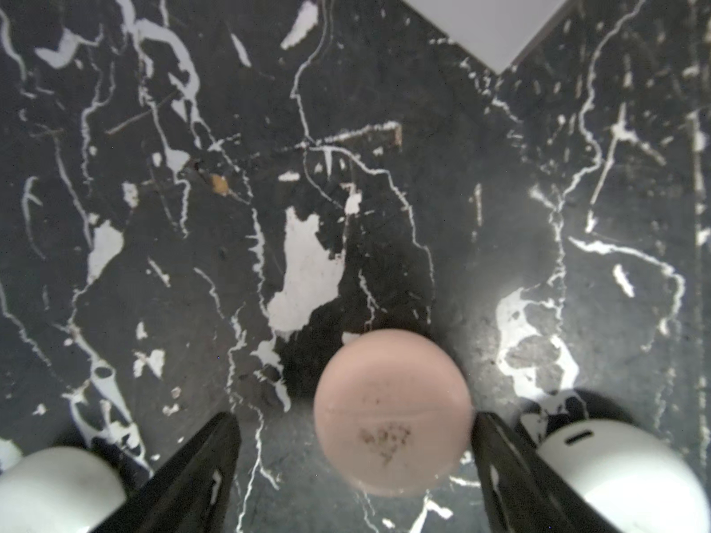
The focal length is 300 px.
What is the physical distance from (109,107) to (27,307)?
0.08 metres

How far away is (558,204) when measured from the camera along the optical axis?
93 millimetres

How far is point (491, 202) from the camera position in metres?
0.10

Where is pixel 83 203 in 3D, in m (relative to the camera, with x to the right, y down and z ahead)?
(-0.097, -0.021, 0.107)

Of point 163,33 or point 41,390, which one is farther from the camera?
point 41,390

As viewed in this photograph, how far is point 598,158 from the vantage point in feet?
0.29

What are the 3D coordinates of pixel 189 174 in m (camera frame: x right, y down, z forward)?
(-0.057, -0.029, 0.102)

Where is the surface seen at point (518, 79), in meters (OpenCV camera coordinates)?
(0.049, -0.053, 0.088)

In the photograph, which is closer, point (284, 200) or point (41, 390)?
point (284, 200)

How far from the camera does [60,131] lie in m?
0.10

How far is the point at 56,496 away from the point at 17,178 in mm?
107

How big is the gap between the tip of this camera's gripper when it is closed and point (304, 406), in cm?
2.6

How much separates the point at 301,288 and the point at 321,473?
0.07 m

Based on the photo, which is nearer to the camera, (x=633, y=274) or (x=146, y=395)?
(x=633, y=274)

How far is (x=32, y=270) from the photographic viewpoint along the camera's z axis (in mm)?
113

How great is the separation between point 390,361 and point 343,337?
0.077ft

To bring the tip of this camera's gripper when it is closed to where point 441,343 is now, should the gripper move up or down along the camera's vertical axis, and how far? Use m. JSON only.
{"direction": "up", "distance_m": 0.024}

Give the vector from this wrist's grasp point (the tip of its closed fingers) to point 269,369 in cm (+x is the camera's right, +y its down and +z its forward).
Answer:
(-3.2, -1.3, 1.5)

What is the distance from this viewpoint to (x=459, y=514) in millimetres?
114

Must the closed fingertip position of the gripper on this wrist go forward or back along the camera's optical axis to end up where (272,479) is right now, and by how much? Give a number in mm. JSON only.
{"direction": "forward", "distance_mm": 22}

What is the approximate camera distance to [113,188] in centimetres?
10.5

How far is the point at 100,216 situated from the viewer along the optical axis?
10.7 centimetres

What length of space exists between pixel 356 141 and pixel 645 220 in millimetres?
93

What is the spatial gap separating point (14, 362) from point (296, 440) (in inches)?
4.58

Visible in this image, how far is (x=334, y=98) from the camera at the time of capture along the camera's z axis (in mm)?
94
